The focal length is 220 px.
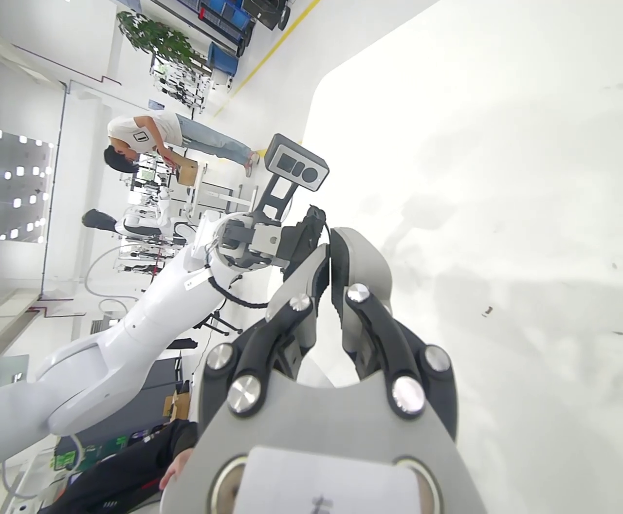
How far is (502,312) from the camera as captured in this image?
201 mm

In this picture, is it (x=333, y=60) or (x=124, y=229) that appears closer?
(x=333, y=60)

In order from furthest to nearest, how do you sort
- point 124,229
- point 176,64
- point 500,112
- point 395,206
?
point 176,64 > point 124,229 > point 395,206 > point 500,112

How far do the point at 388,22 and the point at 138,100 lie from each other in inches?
237.00

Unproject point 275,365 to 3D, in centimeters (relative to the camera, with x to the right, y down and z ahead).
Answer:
(-1.8, 4.2, 7.2)

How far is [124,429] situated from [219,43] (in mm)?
6594

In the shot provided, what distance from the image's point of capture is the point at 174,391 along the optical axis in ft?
12.416

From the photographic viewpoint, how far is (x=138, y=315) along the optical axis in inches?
12.50

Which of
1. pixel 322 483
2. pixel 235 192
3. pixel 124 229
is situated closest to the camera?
pixel 322 483

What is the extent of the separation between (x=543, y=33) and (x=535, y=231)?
0.649 ft

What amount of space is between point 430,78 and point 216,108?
238.72 inches

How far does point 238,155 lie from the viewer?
2576mm

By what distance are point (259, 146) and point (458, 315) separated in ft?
10.168

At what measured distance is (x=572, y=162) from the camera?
18.2 centimetres

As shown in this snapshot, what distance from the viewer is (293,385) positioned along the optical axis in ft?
0.203

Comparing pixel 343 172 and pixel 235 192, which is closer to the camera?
pixel 343 172

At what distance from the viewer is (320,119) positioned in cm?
51.2

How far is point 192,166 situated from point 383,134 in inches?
109.74

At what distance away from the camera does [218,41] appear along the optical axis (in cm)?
397.3

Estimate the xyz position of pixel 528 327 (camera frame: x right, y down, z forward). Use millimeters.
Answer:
(171, 75, 186)

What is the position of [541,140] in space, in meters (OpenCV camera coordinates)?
(0.195, -0.091, 0.199)

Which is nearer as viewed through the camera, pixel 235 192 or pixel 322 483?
pixel 322 483

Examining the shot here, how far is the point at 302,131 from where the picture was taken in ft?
6.626
